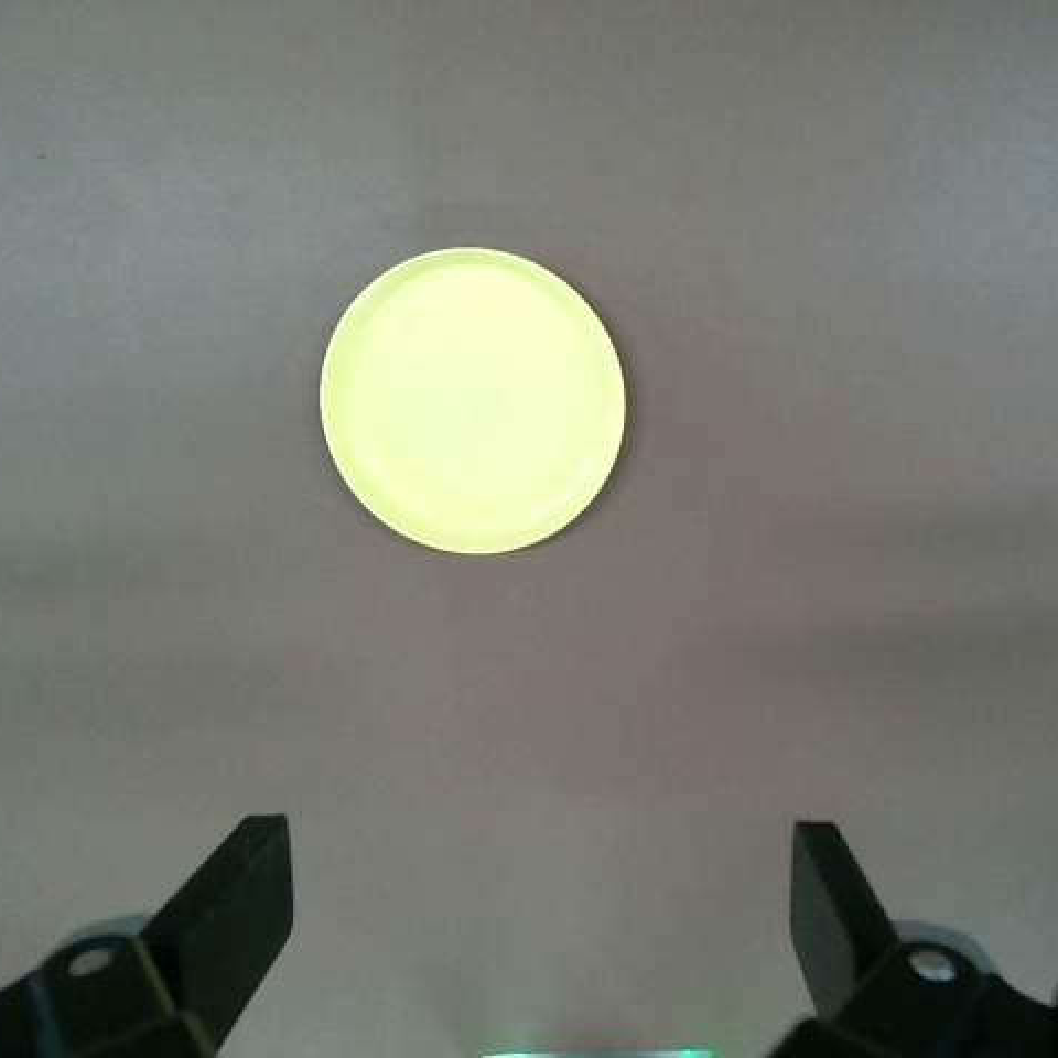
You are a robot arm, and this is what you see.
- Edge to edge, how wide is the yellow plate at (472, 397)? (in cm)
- Close to 18.6 cm.
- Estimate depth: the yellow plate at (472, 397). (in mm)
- About 529 mm from the camera.
